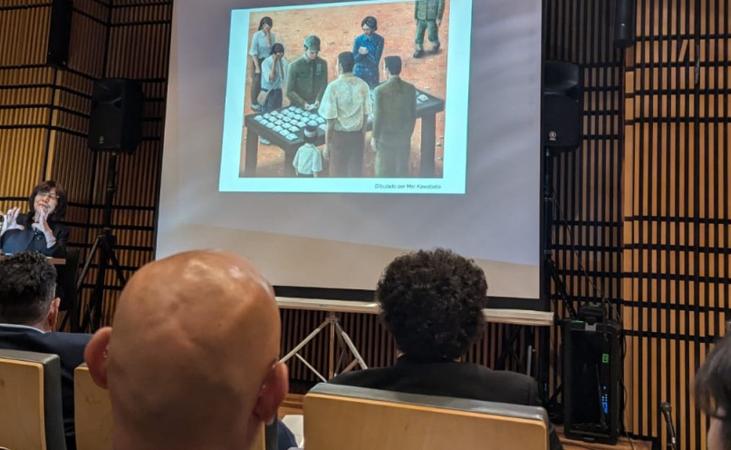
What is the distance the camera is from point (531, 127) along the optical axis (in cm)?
444

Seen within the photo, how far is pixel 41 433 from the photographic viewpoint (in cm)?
163

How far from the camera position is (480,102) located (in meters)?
4.54

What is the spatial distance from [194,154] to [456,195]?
84.1 inches

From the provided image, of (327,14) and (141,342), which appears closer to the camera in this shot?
(141,342)

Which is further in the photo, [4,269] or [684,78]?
[684,78]

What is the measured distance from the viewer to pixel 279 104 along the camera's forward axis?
4.99 m

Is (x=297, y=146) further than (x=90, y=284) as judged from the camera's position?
No

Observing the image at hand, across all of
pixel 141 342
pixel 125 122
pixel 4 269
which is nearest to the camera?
pixel 141 342

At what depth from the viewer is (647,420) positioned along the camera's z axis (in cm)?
428

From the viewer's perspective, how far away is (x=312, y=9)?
5.02 meters

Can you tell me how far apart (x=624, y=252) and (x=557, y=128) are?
92cm

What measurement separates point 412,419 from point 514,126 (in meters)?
3.37

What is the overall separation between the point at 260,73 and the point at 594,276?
9.39 ft

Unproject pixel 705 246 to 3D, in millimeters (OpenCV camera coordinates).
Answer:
(2114, 135, 4368)

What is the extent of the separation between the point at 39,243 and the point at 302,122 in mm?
2135

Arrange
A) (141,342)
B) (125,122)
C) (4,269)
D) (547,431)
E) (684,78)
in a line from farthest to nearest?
(125,122) > (684,78) > (4,269) > (547,431) > (141,342)

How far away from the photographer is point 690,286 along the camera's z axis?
14.3 feet

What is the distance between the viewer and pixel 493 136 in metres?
4.49

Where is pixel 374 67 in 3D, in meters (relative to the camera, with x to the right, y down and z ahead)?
(0.06, -1.09, 4.74)

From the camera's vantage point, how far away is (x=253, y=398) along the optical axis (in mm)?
807

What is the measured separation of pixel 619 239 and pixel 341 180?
2.01 meters

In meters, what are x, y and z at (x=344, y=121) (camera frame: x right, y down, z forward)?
(-0.15, -0.73, 4.76)
